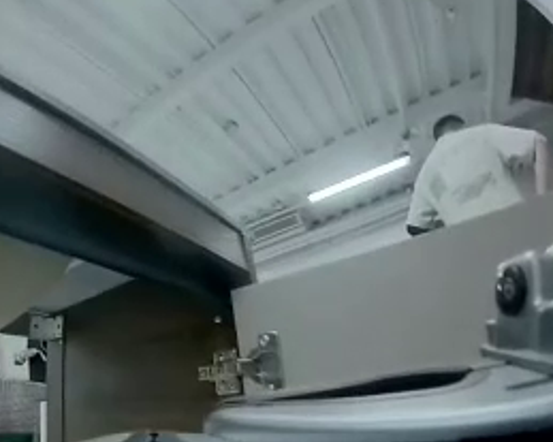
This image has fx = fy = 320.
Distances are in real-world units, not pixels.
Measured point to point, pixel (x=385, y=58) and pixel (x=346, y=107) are 0.59 m apart.
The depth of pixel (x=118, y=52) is 2.08 m.
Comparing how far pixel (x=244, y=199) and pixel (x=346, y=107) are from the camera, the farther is pixel (x=244, y=199).
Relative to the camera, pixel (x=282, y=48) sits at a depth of 2.53 m.
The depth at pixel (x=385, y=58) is 2.87 m.
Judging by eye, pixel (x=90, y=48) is 1.96 m from the camera.
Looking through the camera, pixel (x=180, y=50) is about 2.27 m away.
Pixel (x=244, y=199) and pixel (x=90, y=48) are 2.35 m apart.
